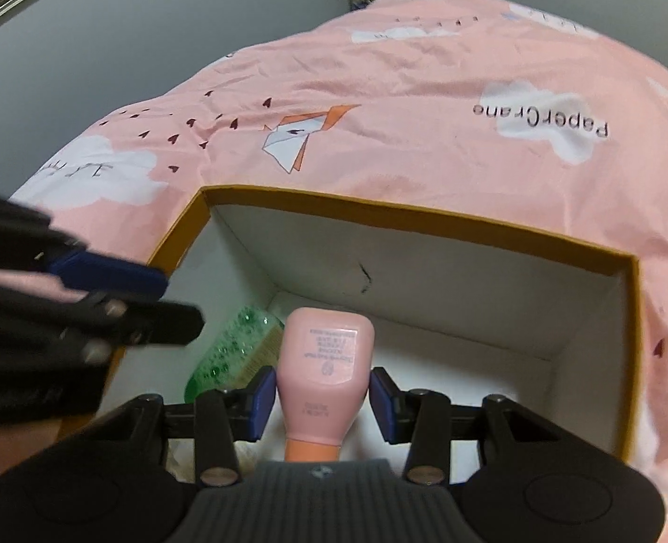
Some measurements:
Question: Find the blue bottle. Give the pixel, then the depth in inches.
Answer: I don't see any blue bottle in this image.

Question: Guess how far the orange-rimmed white cardboard box at (x=405, y=219) is from the lens.
Answer: In this image, the depth of the orange-rimmed white cardboard box at (x=405, y=219) is roughly 6 inches.

Question: From where this photo was taken, how far away is the pink plastic bottle?
Answer: The distance from the camera to the pink plastic bottle is 5 inches.

Question: Determine the distance from the surface at (x=357, y=327) to the surface at (x=530, y=265).
Answer: As the crow flies, the surface at (x=357, y=327) to the surface at (x=530, y=265) is 3 inches.

